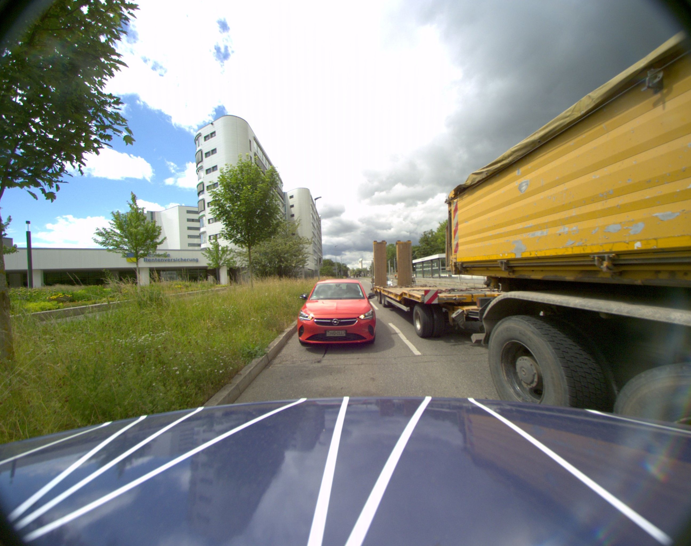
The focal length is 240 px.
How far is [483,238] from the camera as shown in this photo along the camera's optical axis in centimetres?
274

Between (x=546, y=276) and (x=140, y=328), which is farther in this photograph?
(x=140, y=328)

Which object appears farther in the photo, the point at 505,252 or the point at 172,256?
the point at 172,256

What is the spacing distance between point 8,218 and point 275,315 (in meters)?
17.8

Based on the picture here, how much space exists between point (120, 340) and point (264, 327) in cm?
285

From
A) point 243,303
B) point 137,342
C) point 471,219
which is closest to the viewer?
point 471,219

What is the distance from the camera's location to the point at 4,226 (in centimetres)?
1304

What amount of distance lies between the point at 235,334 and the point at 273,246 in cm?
1441

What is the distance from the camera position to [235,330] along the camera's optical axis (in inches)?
217

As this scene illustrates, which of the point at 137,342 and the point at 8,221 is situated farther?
the point at 8,221

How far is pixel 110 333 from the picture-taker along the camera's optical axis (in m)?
4.64

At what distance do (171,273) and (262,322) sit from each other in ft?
141

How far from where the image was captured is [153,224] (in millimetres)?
15925

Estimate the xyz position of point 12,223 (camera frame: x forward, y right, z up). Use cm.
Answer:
(1336, -1841, 289)

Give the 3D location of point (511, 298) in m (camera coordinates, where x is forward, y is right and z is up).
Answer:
(2.75, 1.87, -0.25)

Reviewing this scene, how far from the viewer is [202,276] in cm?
4254

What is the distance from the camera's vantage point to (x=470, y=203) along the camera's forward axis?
119 inches

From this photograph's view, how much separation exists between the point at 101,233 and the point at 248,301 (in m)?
14.4

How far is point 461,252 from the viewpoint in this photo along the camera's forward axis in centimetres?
328

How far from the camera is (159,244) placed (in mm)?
16621

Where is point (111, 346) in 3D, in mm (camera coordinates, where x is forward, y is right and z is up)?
(4698, -4556, -1368)

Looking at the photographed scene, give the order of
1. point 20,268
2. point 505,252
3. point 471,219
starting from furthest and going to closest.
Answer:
1. point 20,268
2. point 471,219
3. point 505,252

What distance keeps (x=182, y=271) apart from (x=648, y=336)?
163ft
